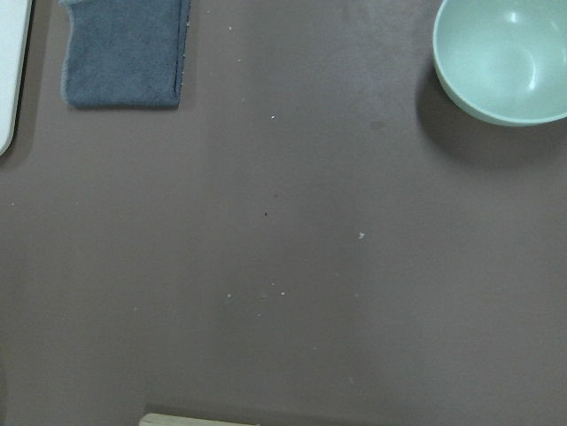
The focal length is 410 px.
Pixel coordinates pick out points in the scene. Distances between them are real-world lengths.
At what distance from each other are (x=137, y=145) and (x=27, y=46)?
17.5cm

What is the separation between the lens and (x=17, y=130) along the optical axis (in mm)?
433

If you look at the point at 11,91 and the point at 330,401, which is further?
the point at 11,91

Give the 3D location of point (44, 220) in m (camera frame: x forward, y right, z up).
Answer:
(0.418, -0.245, -0.009)

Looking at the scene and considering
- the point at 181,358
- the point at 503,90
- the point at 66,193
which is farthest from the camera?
the point at 66,193

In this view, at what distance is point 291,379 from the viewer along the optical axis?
365 mm

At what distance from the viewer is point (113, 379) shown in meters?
0.392

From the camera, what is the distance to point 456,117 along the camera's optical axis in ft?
1.188

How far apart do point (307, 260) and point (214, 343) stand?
11.6 centimetres

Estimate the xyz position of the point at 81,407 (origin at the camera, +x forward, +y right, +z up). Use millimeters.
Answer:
(394, -196, -189)

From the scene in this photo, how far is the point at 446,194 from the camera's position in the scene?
0.358 metres

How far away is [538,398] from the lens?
331mm

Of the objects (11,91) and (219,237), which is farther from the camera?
(11,91)

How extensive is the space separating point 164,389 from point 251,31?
35.2cm

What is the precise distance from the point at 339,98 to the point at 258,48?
0.312 feet

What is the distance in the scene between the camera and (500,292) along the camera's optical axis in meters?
0.343

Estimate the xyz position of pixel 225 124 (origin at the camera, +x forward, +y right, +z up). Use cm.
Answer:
(39.7, -5.7, 8.4)

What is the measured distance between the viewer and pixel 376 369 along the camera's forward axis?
0.353 metres

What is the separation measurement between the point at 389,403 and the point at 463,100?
0.834 ft

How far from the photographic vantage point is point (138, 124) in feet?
1.351

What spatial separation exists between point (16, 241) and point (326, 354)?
0.333 meters

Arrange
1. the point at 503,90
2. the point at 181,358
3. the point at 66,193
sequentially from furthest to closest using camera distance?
the point at 66,193 > the point at 181,358 > the point at 503,90

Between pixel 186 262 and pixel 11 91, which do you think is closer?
pixel 186 262
